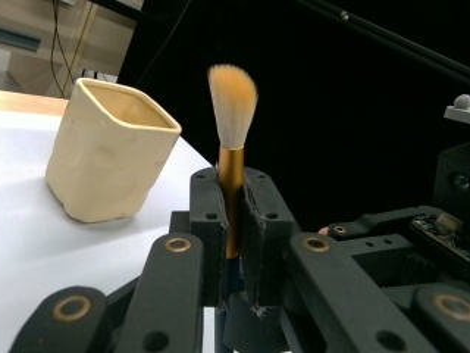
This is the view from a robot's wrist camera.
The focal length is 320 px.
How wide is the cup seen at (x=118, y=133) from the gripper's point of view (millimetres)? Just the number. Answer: 96
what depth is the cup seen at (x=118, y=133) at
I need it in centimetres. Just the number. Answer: 24.1
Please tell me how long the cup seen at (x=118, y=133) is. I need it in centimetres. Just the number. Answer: 13.7
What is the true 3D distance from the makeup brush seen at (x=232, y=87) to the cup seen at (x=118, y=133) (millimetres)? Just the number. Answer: 161
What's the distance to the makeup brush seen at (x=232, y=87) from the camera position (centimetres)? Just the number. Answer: 9.5
